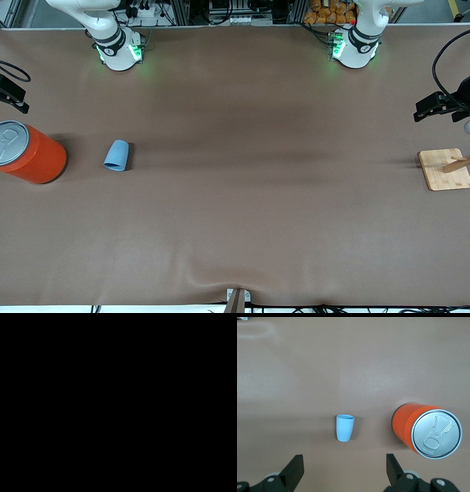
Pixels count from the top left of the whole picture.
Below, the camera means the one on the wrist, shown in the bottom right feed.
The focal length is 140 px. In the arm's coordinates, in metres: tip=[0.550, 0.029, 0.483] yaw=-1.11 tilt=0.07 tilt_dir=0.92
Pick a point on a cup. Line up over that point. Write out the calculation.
Cup: at (426, 430)
Spot straight below the gripper: (354, 412)
Error right in the picture ≈ 0.234 m
Error up in the picture ≈ -0.040 m
Picture right, in the arm's axes = (cos(yaw), sin(yaw)) = (cos(-1.11), sin(-1.11)) = (0.445, -0.896)
Picture up, in the arm's axes = (-sin(yaw), cos(yaw)) = (0.896, 0.445)
Move = error right × picture right + error up × picture up = 0.234 × (0.445, -0.896) + (-0.040) × (0.896, 0.445) = (0.068, -0.227) m
Target = tip + move = (0.550, 0.029) + (0.068, -0.227) = (0.618, -0.198) m
Distance to move = √(0.068² + (-0.227)²) = 0.237 m
Lined up to begin with (within 0.02 m)? 0.237 ≥ 0.02, so no
